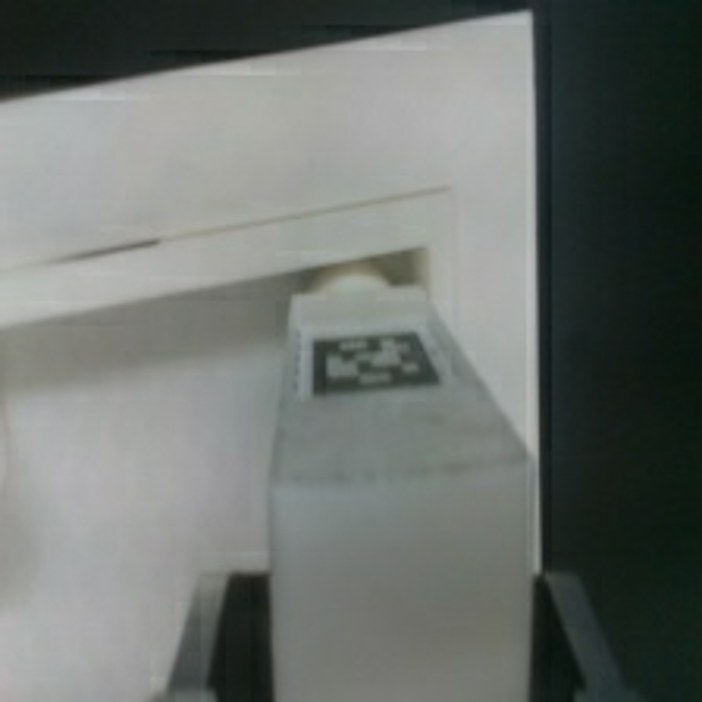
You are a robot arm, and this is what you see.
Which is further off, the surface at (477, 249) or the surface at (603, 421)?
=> surface at (603, 421)
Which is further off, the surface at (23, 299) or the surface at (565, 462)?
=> surface at (565, 462)
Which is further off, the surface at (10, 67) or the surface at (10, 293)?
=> surface at (10, 67)
